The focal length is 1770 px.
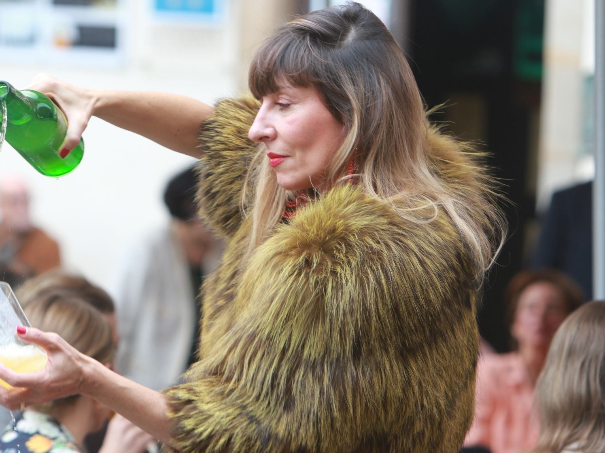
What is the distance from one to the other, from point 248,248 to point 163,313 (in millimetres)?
4314

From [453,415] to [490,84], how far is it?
25.6 feet

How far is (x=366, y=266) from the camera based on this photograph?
302 centimetres

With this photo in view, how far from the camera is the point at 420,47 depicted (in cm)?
1075

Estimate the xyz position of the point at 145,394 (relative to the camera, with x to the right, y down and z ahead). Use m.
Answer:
(-0.27, 0.29, 3.00)

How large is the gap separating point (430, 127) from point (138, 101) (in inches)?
27.2

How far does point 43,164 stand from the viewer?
3612 millimetres

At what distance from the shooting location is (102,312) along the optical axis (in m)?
4.74

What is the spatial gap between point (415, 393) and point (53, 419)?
1316 millimetres

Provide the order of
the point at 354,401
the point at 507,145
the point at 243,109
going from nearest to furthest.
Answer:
1. the point at 354,401
2. the point at 243,109
3. the point at 507,145

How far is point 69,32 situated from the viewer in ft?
36.2

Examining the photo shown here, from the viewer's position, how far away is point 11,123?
11.3ft

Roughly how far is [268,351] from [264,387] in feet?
0.21

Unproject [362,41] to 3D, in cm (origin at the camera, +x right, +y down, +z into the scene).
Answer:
(12, -36, 349)

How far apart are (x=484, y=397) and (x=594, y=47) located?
2003 mm

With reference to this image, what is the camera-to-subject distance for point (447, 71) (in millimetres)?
10875

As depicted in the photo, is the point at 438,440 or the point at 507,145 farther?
the point at 507,145

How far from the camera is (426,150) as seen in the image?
3.66 meters

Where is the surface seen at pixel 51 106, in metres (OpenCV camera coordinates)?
(-0.51, -0.24, 3.57)

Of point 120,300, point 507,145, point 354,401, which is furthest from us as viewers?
point 507,145

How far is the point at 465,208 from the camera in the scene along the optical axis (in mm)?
3405

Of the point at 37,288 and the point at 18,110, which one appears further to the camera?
the point at 37,288

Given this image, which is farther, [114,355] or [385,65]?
[114,355]
